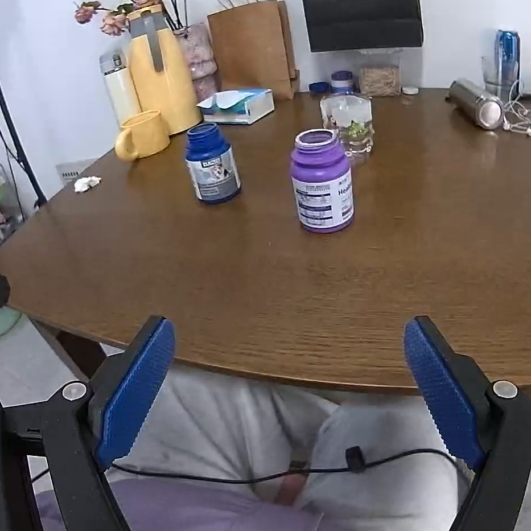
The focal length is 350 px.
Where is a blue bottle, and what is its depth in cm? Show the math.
Location: (212, 171)
Edge pixels: (200, 123), (221, 203)
Size in the image = sqrt((221 - 200)^2 + (203 - 123)^2) = 83 px
True size: about 10.6 cm
Distance from the camera = focal length * true size / size in the image = 350 * 10.6 / 83 = 44.7 cm
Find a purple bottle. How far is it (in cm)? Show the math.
Location: (323, 189)
Edge pixels: (315, 129), (327, 233)
Size in the image = sqrt((327 - 315)^2 + (233 - 129)^2) = 105 px
True size: about 10.8 cm
Distance from the camera = focal length * true size / size in the image = 350 * 10.8 / 105 = 36.0 cm
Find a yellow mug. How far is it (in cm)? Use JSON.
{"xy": [142, 134], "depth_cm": 63.9}
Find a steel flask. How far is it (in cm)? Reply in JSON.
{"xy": [476, 103], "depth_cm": 52.4}
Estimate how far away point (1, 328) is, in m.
1.242
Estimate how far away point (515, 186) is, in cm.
38.5
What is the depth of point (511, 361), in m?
0.205
